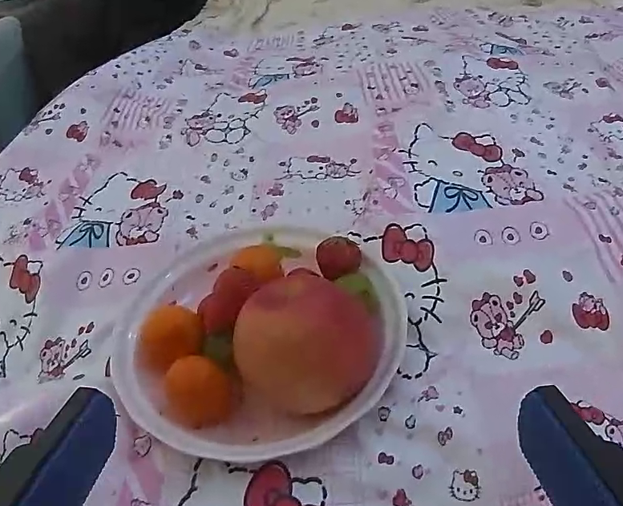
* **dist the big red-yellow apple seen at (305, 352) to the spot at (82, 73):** 75.9 centimeters.
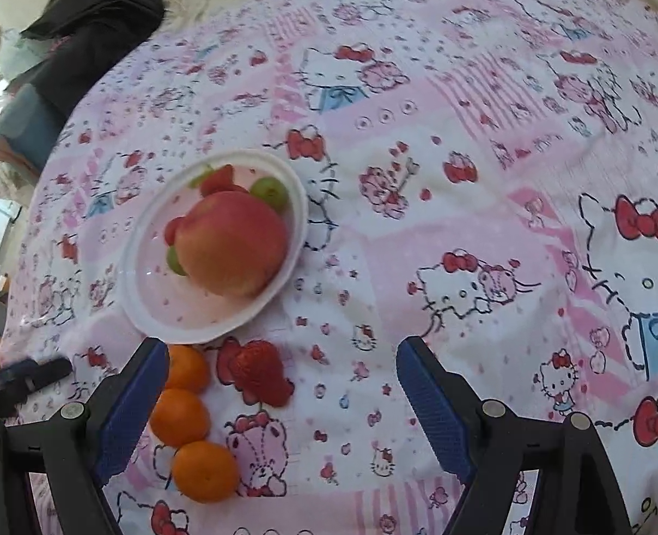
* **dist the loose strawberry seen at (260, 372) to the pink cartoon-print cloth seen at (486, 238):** 17.3 centimeters.
